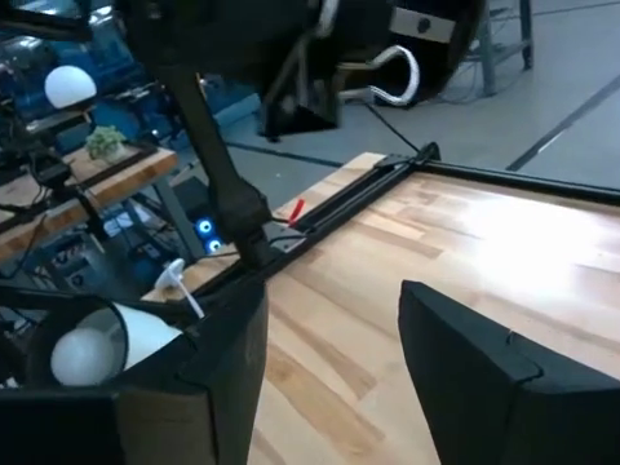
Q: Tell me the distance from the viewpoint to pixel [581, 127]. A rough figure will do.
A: 251 cm
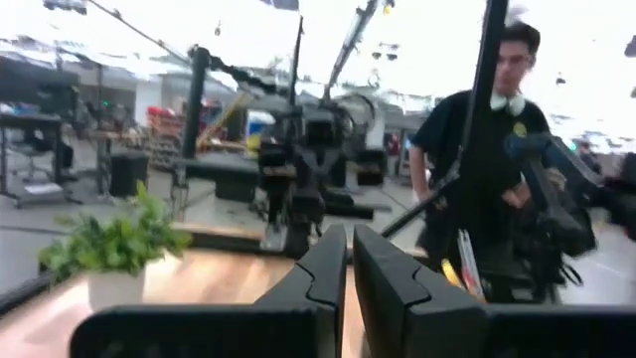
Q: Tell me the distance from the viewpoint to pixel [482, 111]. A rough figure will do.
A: 68 cm
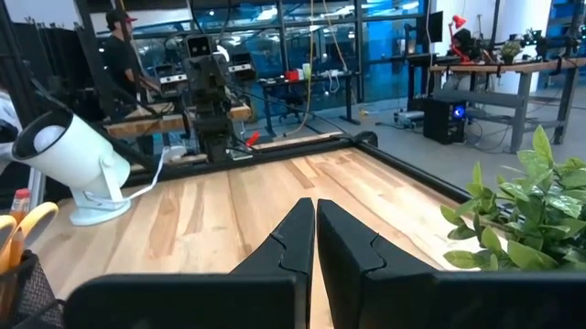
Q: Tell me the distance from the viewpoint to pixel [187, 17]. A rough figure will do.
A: 474 cm
